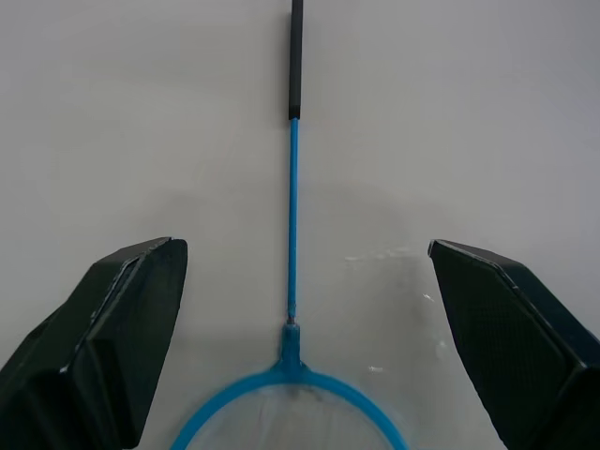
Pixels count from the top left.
Query: Between the spot at pixel column 594, row 370 and the spot at pixel column 249, row 273, which is further from where the shot was taken?
Result: Out of the spot at pixel column 249, row 273 and the spot at pixel column 594, row 370, the one further from the camera is the spot at pixel column 249, row 273.
Query: Calculate the distance from the spot at pixel column 394, row 437 to the spot at pixel column 406, row 258. [centimetres]
Result: The actual distance between the spot at pixel column 394, row 437 and the spot at pixel column 406, row 258 is close to 5.0 cm.
Query: In three-dimensional space, how far apart are the spot at pixel column 594, row 370 and the spot at pixel column 232, row 198 in centimetres?
Result: A straight line from the spot at pixel column 594, row 370 to the spot at pixel column 232, row 198 would be 9.5 cm long.
Query: Could you estimate how far the spot at pixel column 232, row 198 is from the camera in centimetres?
Result: The spot at pixel column 232, row 198 has a depth from the camera of 11.7 cm.
Query: How far does the spot at pixel column 394, row 437 lie from the point of view of this shot in centimetres?
Result: The distance from the camera to the spot at pixel column 394, row 437 is 9.9 cm.
Query: How far is the spot at pixel column 259, row 301 from me, looking through this camera in centimetres?
Result: The range from the camera to the spot at pixel column 259, row 301 is 11.0 cm.
